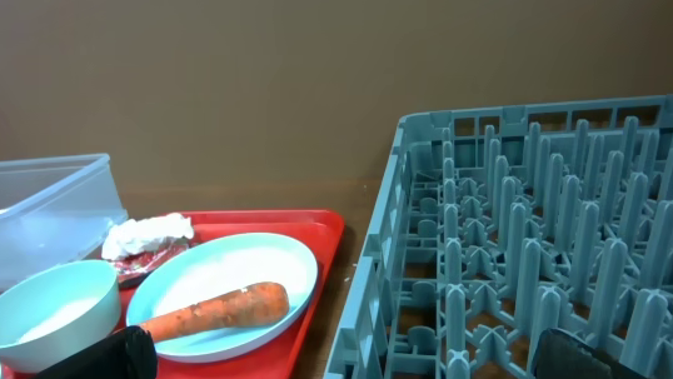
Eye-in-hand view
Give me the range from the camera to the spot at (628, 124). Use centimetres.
46.8 centimeters
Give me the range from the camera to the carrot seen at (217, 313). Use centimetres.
33.5 centimeters
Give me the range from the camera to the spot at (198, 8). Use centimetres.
57.7 centimeters
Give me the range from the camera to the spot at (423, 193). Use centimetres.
53.2 centimeters
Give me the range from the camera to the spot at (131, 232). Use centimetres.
49.3 centimeters
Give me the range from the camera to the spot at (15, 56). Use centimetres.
67.1 centimeters
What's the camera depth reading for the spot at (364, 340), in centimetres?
23.5 centimeters
